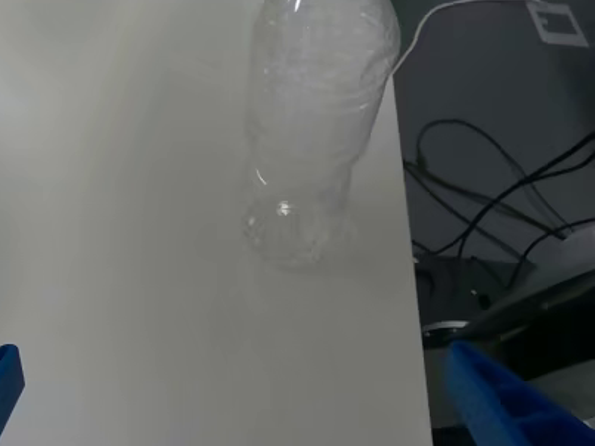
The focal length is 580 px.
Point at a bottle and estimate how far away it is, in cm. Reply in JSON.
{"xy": [322, 55], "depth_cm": 23.3}
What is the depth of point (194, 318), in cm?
33.4
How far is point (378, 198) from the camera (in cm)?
39.7
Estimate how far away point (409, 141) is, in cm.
145.4
